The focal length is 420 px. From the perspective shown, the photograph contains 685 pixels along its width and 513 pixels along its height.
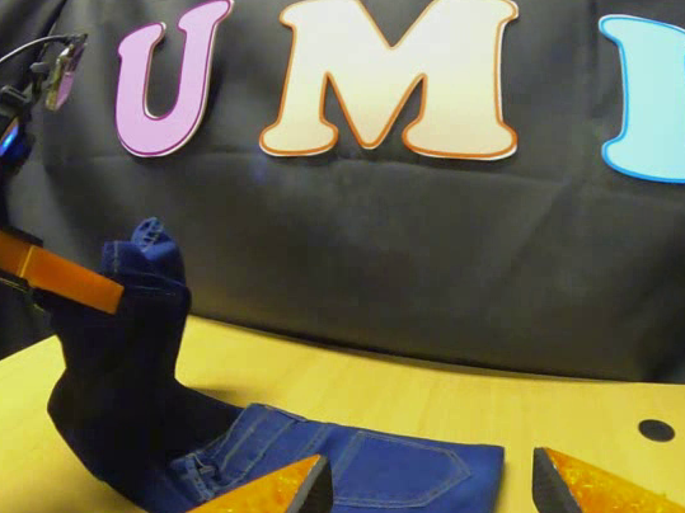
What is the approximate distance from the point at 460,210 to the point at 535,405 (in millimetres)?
337

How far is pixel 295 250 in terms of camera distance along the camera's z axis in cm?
66.6

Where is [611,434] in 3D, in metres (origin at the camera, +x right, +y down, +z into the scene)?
(0.339, 0.264, 0.390)

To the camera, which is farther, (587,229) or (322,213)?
(322,213)

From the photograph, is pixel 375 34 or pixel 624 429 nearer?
pixel 624 429

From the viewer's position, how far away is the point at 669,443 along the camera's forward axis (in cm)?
34.3

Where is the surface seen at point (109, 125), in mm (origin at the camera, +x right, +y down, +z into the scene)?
(-505, -314, 710)

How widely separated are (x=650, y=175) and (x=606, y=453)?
0.435 metres

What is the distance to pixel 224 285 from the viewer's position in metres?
0.743

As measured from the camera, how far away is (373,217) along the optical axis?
1.978 ft

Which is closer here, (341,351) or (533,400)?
(533,400)

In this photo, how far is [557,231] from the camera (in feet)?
1.670

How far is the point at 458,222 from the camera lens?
1.835 ft

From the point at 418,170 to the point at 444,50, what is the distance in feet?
0.699

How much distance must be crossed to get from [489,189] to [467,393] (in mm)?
334

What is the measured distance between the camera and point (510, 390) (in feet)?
1.737

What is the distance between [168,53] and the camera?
2.083 feet
